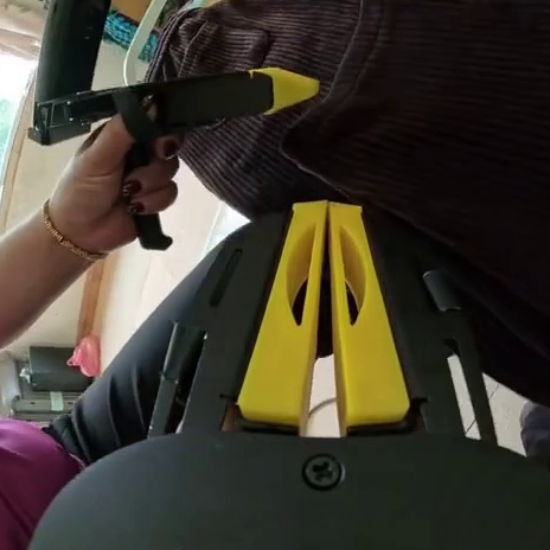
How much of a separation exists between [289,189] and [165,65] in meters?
0.397

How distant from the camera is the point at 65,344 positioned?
3500 millimetres

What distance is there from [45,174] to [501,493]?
11.384ft

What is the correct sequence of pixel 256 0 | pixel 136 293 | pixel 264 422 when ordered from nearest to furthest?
pixel 264 422 < pixel 256 0 < pixel 136 293

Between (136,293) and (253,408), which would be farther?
(136,293)

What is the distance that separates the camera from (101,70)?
7.703 ft

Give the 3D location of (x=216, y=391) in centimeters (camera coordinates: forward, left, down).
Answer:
(6.9, 1.3, 2.4)

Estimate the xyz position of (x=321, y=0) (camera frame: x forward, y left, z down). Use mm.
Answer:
(287, -42, -300)

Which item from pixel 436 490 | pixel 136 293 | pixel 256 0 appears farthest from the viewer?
pixel 136 293

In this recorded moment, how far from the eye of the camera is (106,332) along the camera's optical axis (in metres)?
3.103

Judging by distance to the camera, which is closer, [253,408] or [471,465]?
[471,465]

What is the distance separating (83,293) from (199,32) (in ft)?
11.685

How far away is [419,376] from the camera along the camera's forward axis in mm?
67

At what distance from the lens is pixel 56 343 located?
135.30 inches

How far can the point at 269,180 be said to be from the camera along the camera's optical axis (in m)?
0.285

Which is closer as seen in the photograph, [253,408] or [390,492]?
[390,492]

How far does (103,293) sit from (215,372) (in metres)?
3.651

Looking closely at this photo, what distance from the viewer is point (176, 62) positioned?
0.457 meters

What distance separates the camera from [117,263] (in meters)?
2.994

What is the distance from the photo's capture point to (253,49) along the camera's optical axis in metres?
0.352

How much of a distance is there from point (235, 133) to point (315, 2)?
0.588ft

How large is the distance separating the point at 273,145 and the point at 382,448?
0.283 m

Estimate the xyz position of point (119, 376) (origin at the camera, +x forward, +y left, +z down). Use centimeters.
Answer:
(37.7, 18.6, 12.3)
